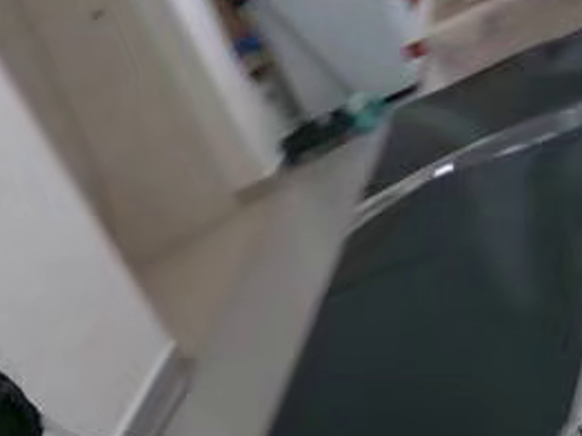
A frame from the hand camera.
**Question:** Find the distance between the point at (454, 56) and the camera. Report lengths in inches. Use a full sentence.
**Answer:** The point at (454, 56) is at a depth of 45.0 inches.

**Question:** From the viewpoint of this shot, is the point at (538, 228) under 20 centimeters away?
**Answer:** no

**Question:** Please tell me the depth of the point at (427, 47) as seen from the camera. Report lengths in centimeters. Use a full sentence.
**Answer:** From the viewpoint of this photo, the point at (427, 47) is 114.6 centimeters away.

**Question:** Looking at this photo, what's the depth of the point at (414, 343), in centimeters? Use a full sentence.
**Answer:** From where the picture was taken, the point at (414, 343) is about 42.0 centimeters away.

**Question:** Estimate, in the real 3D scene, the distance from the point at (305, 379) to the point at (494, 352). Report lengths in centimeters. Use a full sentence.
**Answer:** In the real scene, the point at (305, 379) and the point at (494, 352) are separated by 10.6 centimeters, point to point.

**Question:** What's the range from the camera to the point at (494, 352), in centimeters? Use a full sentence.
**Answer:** The range from the camera to the point at (494, 352) is 37.8 centimeters.

